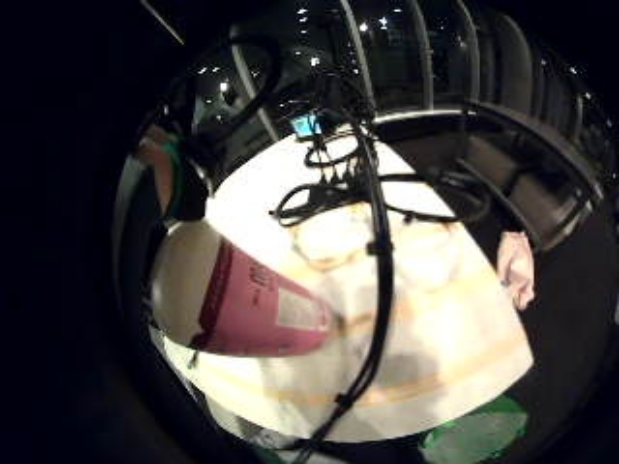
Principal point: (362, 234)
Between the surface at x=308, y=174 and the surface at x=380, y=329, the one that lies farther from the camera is the surface at x=308, y=174.
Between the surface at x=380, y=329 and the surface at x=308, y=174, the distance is 29.4 cm.
